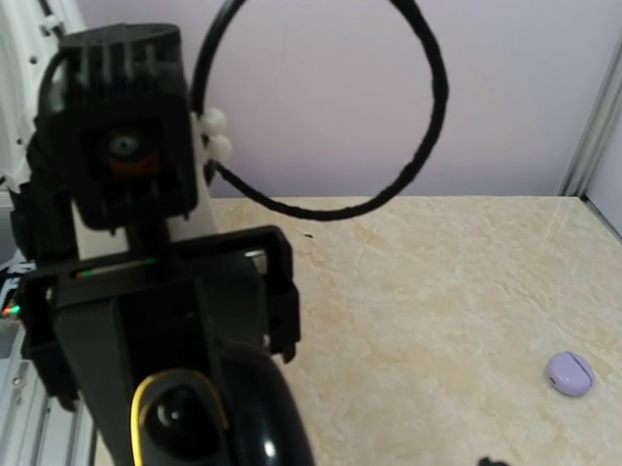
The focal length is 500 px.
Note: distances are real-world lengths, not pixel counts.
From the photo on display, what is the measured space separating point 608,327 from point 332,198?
40.1 cm

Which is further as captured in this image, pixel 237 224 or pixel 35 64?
pixel 237 224

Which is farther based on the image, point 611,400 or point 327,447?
point 611,400

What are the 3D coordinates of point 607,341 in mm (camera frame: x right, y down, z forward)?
(351, 125, 516)

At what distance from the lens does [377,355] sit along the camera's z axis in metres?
0.481

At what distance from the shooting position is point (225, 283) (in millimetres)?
155

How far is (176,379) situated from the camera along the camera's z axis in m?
0.118

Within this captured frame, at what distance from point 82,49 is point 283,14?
0.526 m

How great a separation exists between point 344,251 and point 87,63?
51.4cm

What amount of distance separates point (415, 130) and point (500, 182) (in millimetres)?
203

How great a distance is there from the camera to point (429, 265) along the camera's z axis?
600mm

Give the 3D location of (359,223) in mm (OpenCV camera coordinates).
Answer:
(70, -13, 654)

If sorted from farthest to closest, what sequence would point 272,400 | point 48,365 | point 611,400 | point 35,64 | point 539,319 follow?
1. point 539,319
2. point 611,400
3. point 35,64
4. point 48,365
5. point 272,400

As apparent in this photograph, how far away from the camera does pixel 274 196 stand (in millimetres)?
750

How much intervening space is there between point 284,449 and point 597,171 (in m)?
0.874

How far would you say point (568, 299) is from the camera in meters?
0.570

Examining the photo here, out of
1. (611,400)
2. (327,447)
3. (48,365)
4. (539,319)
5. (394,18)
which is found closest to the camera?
(48,365)

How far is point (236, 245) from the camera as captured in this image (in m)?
0.182

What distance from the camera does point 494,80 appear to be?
687 millimetres

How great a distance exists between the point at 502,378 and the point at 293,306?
0.366m

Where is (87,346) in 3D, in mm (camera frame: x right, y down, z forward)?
(-63, 33, 135)

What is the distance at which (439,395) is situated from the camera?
447mm
